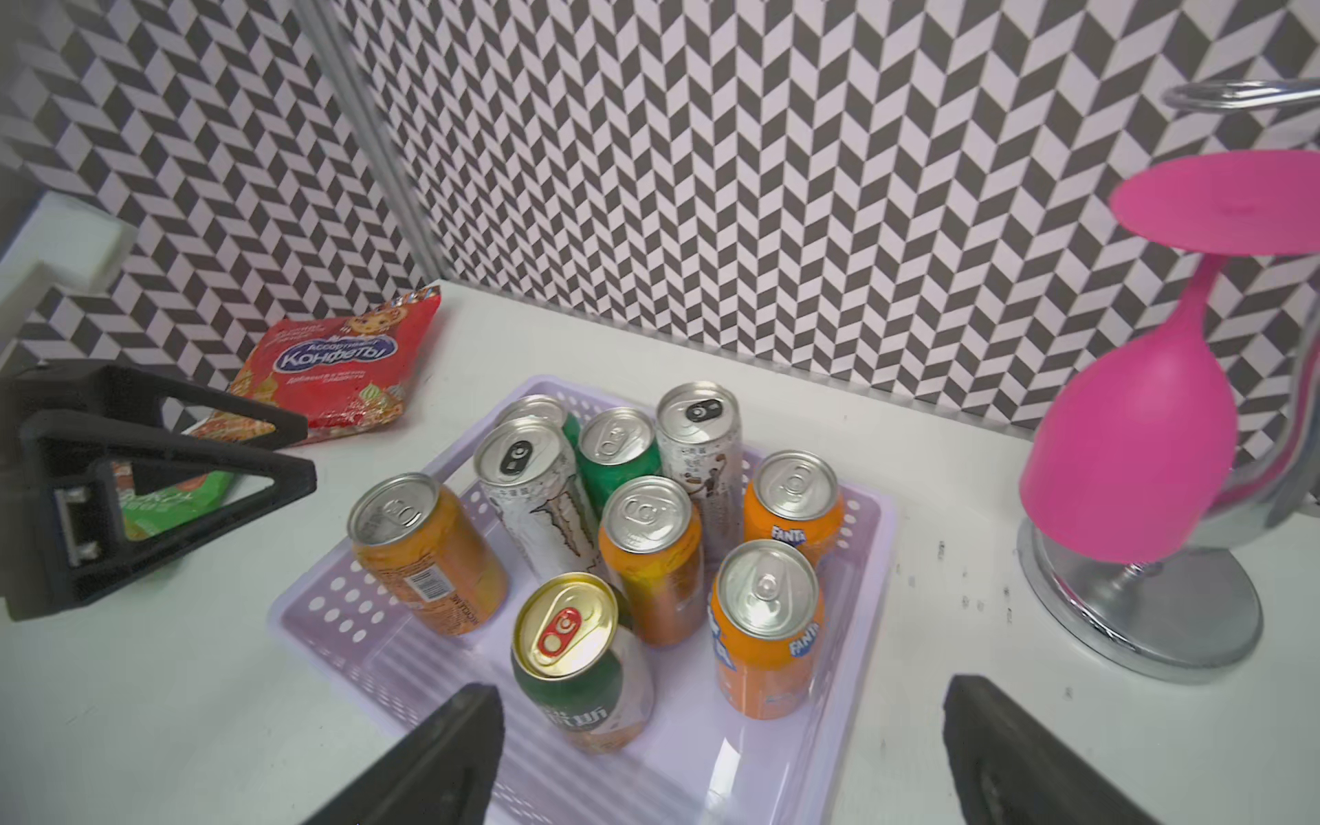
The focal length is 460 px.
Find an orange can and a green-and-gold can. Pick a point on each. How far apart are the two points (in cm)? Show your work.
Orange can: at (767, 606), depth: about 24.2 cm
Green-and-gold can: at (579, 657), depth: about 23.2 cm
Offset in the image plane: about 9.9 cm
Depth offset = 24.2 - 23.2 = 1.0 cm
Total distance = sqrt(offset in the image plane^2 + depth offset^2) = sqrt(9.9^2 + 1.0^2) = 10.0 cm
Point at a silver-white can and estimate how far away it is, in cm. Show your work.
Pixel: (524, 459)
Edges: (499, 516), (582, 488)
Apparent size = sqrt((582 - 499)^2 + (516 - 488)^2) = 88 px
Physical size: about 5.3 cm
Depth = focal length * physical size / apparent size = 460 * 5.3 / 88 = 27.7 cm
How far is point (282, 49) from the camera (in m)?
0.54
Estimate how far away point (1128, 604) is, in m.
0.33
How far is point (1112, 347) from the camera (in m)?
0.41
